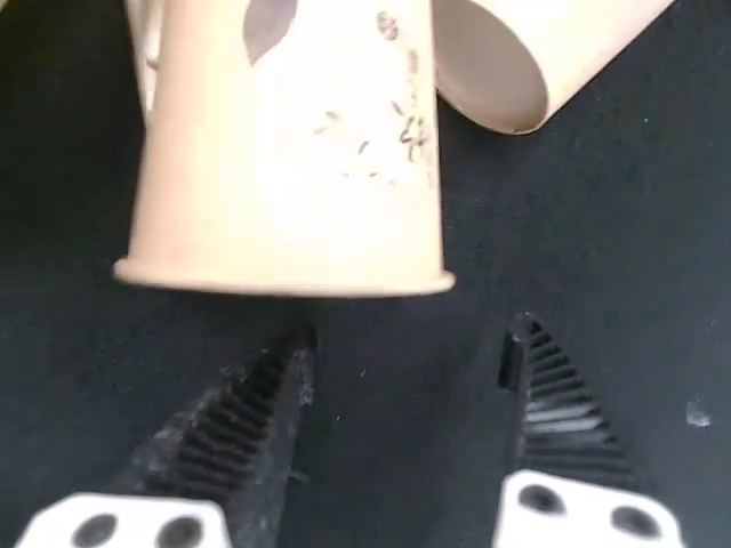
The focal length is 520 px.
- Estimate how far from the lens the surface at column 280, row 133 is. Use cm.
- Estimated at 8.8 cm.
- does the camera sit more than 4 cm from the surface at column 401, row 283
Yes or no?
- yes
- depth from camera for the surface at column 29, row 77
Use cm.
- The surface at column 29, row 77 sits about 12.3 cm away.
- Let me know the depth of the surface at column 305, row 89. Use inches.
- It's about 3.5 in away.
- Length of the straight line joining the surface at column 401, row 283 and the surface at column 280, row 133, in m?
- My estimate is 0.035 m.
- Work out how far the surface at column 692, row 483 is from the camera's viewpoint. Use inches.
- That's 12.6 in.
